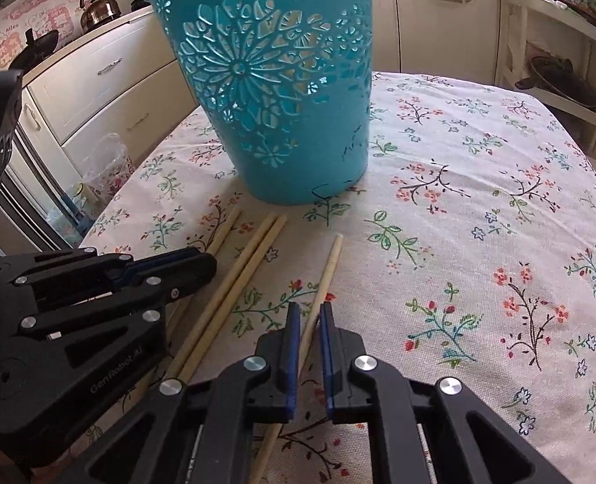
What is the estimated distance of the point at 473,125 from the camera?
204mm

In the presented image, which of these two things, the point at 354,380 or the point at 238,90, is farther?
the point at 238,90

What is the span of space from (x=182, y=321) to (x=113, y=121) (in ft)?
4.078

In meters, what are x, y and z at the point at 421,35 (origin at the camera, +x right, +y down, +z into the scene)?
(0.418, -0.725, 0.665)

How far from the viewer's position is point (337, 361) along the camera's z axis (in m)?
0.082

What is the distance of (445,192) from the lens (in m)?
0.161

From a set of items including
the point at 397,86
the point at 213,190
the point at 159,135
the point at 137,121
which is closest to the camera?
the point at 213,190

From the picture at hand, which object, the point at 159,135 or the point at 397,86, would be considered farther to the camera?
the point at 159,135

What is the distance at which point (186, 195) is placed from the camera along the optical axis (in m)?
0.216

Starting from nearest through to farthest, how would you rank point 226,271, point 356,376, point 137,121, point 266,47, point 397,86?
point 356,376 → point 266,47 → point 226,271 → point 397,86 → point 137,121

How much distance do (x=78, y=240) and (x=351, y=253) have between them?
85.1cm

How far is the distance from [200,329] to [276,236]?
72mm

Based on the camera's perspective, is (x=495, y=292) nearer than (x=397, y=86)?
Yes

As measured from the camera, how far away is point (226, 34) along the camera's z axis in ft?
0.288

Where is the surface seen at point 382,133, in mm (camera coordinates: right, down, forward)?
(73, -95, 216)

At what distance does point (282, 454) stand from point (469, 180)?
0.661ft

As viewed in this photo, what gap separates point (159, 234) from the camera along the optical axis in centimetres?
19.2

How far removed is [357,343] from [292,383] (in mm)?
31

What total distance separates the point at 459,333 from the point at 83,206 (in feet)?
3.499

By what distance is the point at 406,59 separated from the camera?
0.774 meters

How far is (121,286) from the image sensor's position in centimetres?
11.3

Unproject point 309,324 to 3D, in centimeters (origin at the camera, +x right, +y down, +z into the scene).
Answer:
(0.5, 3.9, 12.6)

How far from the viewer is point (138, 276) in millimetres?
112
